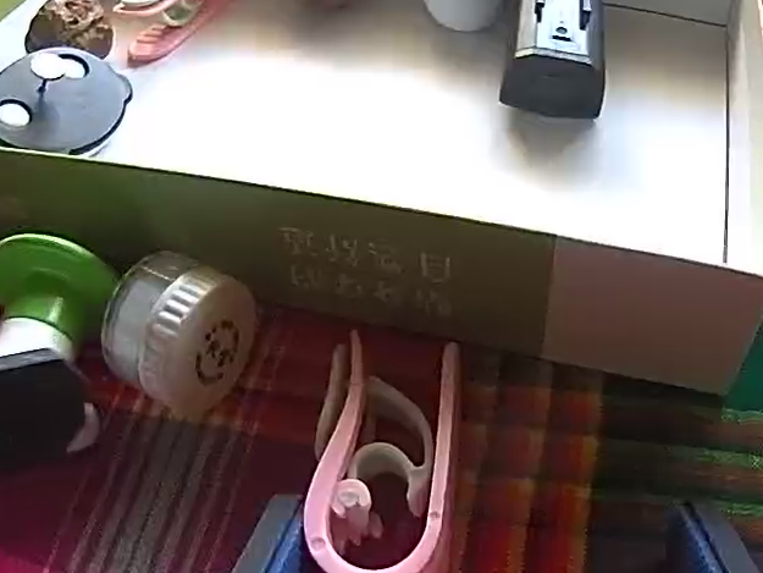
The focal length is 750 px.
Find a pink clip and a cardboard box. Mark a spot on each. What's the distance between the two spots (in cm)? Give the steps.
Pink clip: pixel (341, 519), depth ≈ 11.6 cm
Cardboard box: pixel (347, 161), depth ≈ 18.1 cm
Offset in the image plane ≈ 7.2 cm
Depth offset = 18.1 - 11.6 = 6.5 cm
Straight-line distance = sqrt(offset in the image plane^2 + depth offset^2) = sqrt(7.2^2 + 6.5^2) = 9.7 cm
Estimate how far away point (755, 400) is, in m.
0.141
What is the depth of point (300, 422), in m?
0.138
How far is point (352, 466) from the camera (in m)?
0.123
